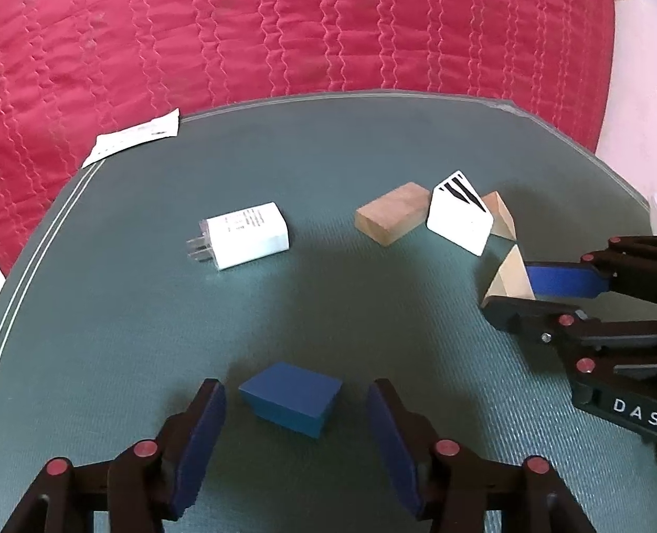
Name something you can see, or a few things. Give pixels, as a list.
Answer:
- red quilted bedspread (265, 21)

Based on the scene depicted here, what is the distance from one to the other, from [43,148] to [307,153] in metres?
0.52

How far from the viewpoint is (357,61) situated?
49.0 cm

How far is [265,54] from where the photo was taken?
1.460 ft

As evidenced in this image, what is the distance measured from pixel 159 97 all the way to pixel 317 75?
0.27 metres

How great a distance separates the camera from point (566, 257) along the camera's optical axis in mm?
194

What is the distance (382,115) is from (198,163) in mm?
242

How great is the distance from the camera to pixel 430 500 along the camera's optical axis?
0.06 metres

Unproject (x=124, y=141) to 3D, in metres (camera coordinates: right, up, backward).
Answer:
(-0.284, 0.189, -0.373)

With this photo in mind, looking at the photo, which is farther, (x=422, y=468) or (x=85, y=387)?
(x=85, y=387)

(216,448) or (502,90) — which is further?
(502,90)

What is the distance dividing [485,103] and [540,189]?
0.34 meters

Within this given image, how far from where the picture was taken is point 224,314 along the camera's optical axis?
15.9cm

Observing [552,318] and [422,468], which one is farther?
[552,318]

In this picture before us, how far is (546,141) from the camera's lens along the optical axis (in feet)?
1.26

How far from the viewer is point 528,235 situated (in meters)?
0.21

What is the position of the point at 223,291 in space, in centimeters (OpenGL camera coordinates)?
(-5.8, -1.3, -17.1)

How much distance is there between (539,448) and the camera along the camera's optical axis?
10.3cm
